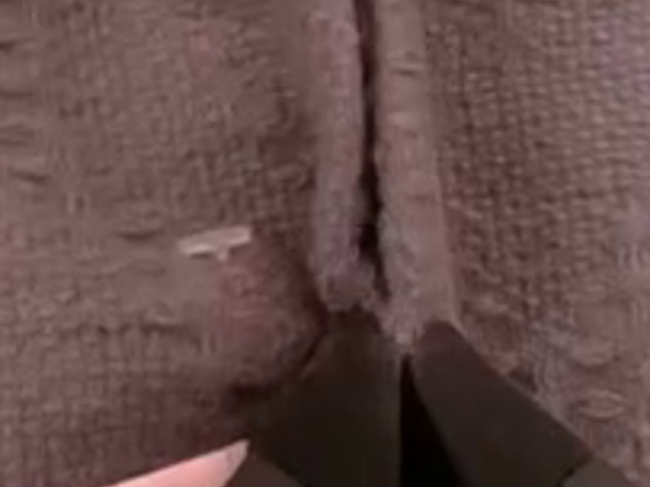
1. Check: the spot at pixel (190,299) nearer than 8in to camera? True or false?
true
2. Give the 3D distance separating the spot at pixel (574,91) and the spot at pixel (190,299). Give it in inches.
2.1in
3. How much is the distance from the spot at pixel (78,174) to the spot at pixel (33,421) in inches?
1.1in
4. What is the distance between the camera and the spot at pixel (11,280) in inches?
4.3in
